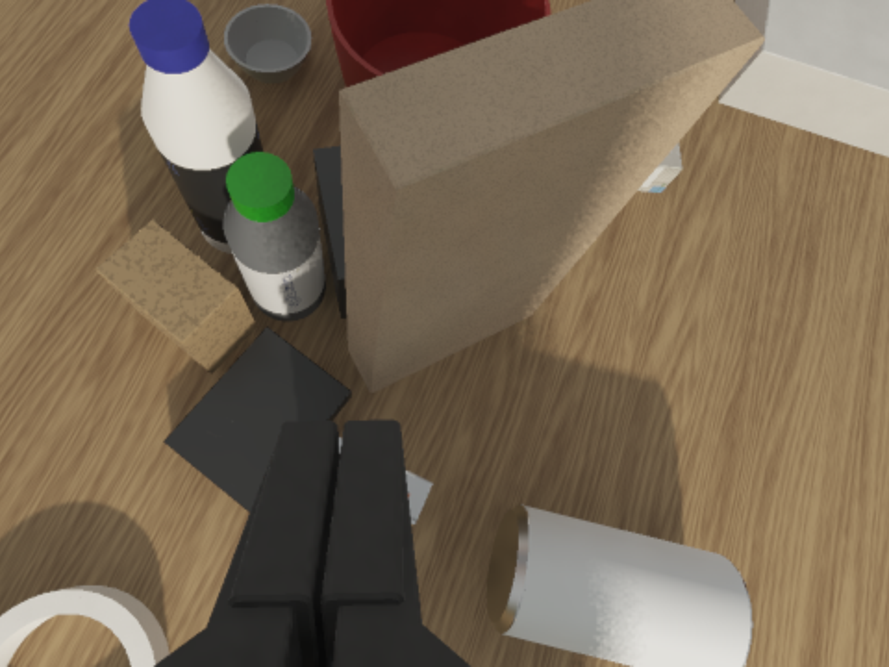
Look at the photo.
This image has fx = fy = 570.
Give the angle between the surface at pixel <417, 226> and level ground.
about 90 degrees

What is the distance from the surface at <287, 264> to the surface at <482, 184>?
about 159 mm

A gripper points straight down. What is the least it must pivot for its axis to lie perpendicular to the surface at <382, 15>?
about 80 degrees

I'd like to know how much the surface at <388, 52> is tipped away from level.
about 0 degrees

